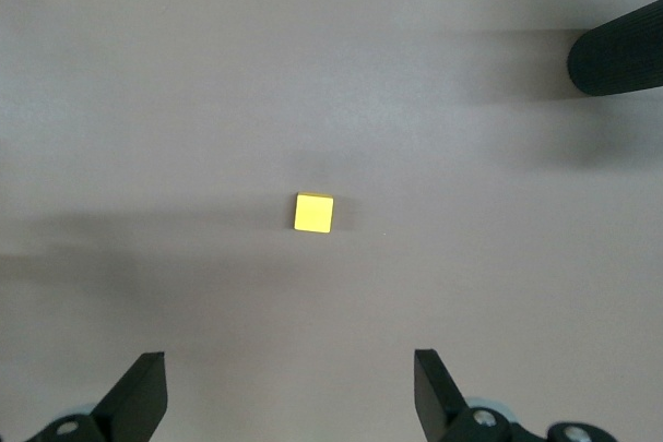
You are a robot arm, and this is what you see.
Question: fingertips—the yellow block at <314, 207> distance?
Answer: ~16.8 in

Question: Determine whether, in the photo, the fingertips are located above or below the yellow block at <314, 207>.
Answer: below

